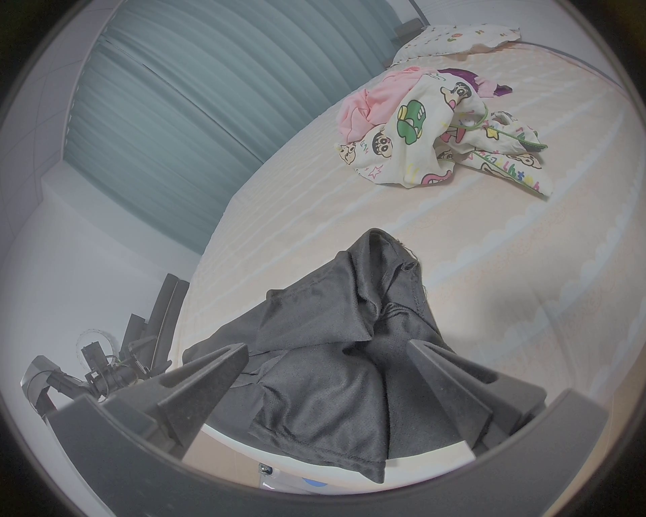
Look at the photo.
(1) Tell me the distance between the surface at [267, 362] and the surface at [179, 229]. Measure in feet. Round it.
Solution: approx. 8 ft
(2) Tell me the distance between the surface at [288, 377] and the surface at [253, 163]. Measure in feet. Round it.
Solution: approx. 6 ft
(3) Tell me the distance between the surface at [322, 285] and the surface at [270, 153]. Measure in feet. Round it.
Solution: approx. 5 ft
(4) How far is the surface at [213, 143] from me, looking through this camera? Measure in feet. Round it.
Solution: approx. 4 ft
